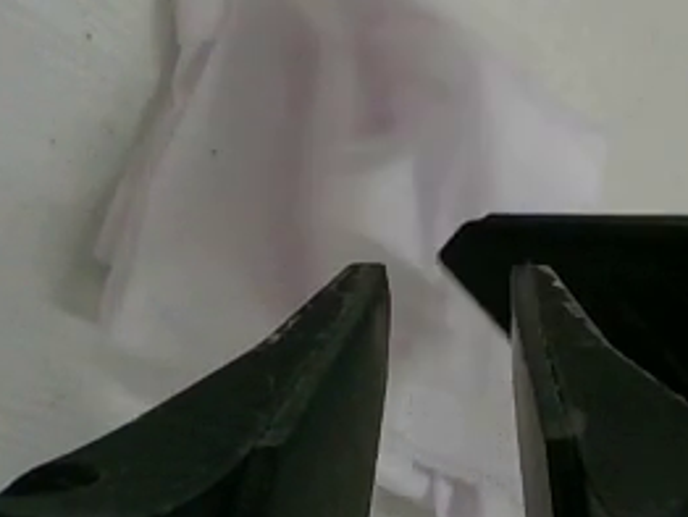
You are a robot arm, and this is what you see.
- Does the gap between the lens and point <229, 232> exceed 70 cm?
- no
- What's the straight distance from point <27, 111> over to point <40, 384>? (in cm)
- Looks like 6.5 cm.
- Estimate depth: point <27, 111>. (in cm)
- Approximately 25.3 cm.
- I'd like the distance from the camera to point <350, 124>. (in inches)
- It's 13.2 in away.
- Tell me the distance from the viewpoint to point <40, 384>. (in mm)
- Its depth is about 253 mm.
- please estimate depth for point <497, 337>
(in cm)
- Point <497, 337> sits about 38.2 cm away.
